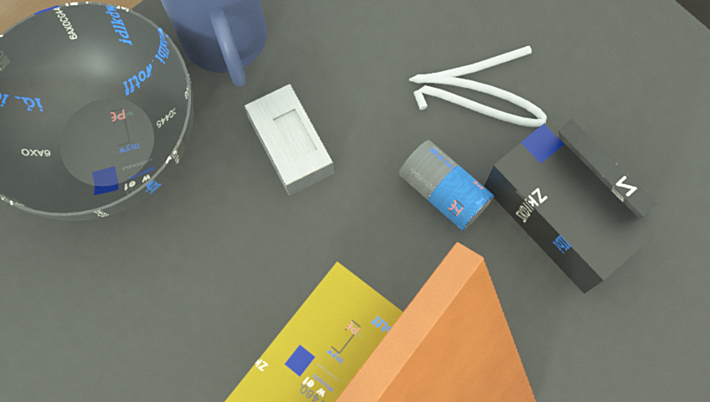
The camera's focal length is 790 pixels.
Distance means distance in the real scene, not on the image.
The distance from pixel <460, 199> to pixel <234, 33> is 0.198 m.
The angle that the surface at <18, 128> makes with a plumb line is 39°.
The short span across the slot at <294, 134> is 0.018 m.
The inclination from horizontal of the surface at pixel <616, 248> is 0°.
